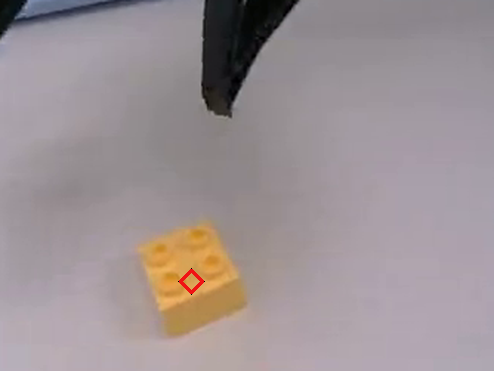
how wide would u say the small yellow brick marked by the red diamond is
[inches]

1.3 inches.

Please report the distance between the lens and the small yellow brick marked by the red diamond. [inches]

8.6 inches.

